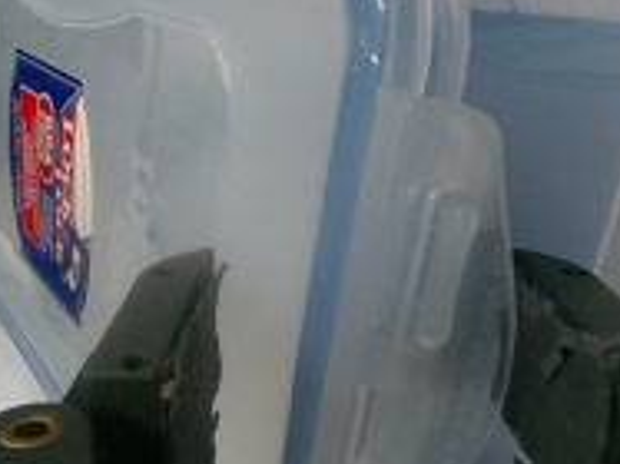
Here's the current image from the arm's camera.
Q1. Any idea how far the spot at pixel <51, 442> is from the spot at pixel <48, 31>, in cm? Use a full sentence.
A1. The real-world distance between the spot at pixel <51, 442> and the spot at pixel <48, 31> is approximately 14.6 cm.

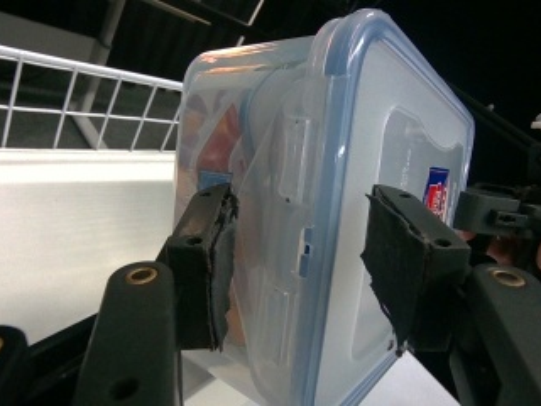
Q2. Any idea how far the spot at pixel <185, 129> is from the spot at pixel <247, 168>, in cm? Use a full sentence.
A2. The real-world distance between the spot at pixel <185, 129> and the spot at pixel <247, 168> is approximately 4.7 cm.

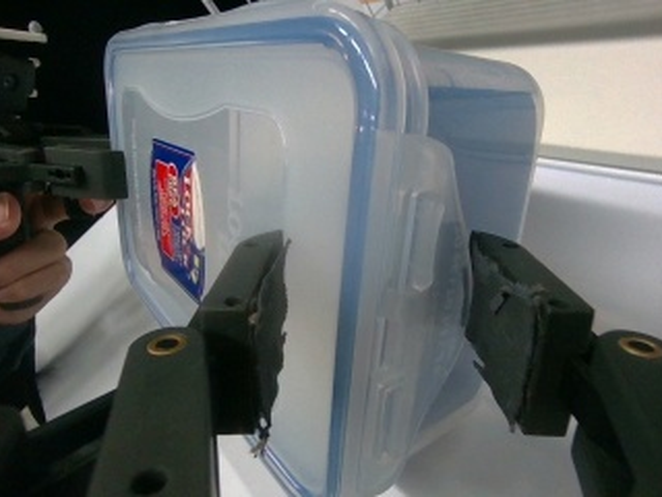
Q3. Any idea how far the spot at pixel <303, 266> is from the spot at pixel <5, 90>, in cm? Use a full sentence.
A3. The real-world distance between the spot at pixel <303, 266> and the spot at pixel <5, 90> is approximately 25.1 cm.

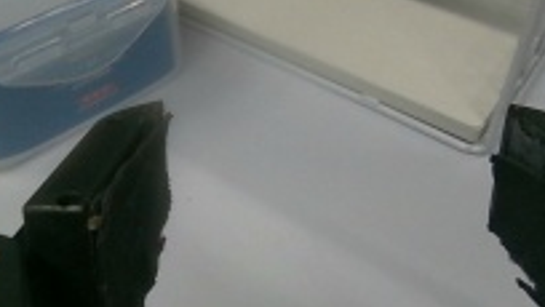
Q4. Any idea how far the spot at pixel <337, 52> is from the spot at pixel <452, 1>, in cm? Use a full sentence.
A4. The real-world distance between the spot at pixel <337, 52> and the spot at pixel <452, 1> is approximately 8.2 cm.

